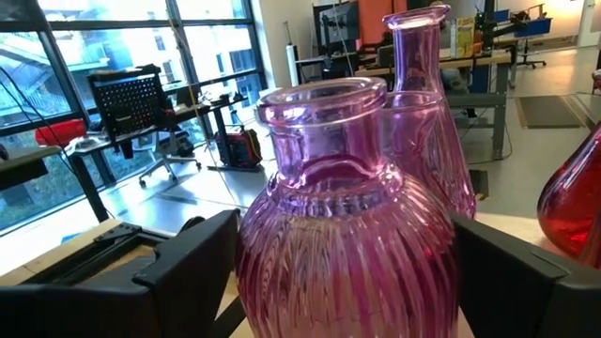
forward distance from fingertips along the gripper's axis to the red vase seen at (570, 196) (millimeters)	51
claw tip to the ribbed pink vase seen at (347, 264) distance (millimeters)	38
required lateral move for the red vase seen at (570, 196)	right
